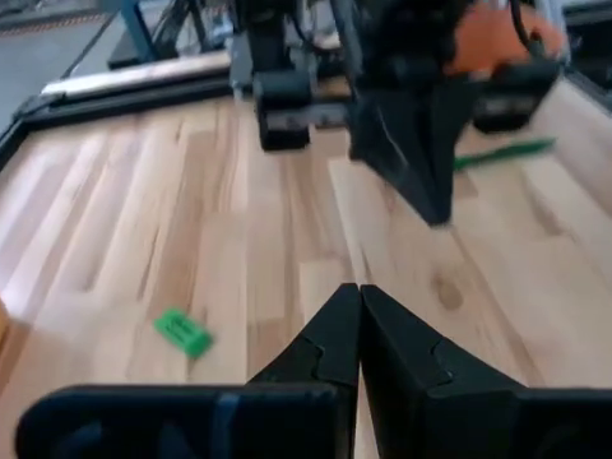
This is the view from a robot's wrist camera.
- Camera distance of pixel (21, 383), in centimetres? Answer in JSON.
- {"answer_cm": 30.5}
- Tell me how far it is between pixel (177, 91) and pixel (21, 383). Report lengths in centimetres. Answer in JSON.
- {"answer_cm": 43.3}
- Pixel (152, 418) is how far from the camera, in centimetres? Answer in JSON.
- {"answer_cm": 3.5}
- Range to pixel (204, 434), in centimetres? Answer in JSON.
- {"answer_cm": 3.5}
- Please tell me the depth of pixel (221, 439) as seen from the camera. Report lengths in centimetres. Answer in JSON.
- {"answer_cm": 3.5}
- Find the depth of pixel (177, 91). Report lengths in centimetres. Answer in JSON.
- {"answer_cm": 60.6}
